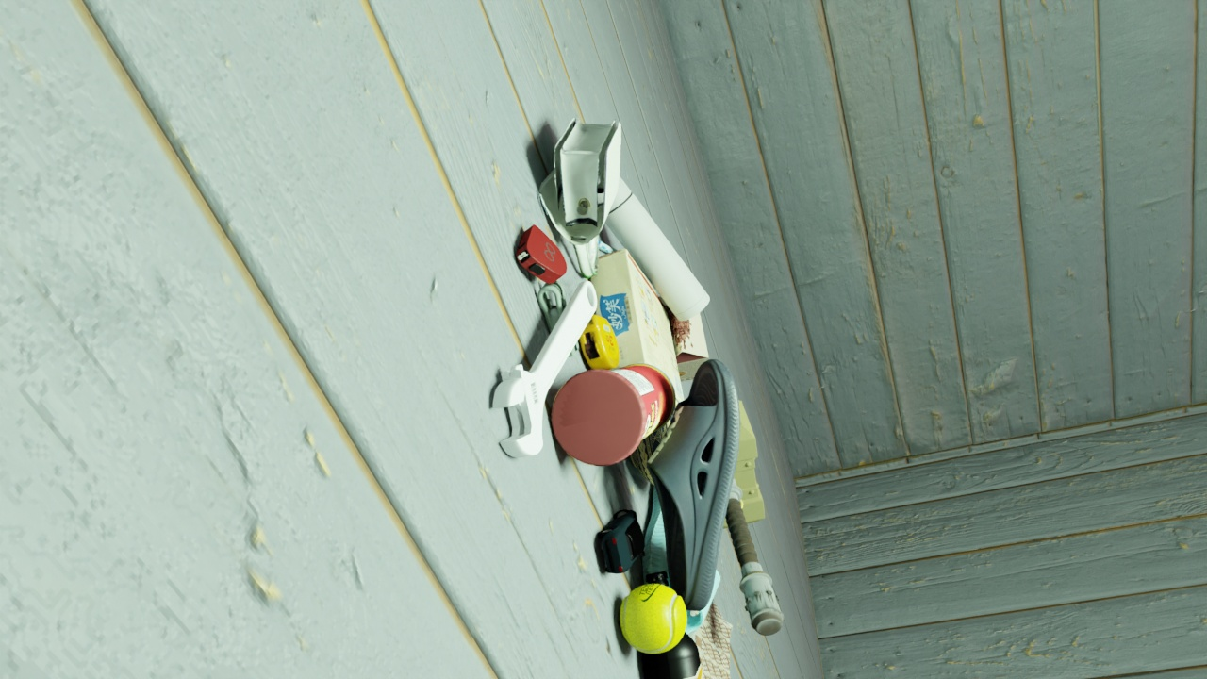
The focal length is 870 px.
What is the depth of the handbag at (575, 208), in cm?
98.0
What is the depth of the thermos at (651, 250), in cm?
114.6
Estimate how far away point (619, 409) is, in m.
0.827
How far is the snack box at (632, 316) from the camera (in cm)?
110.0
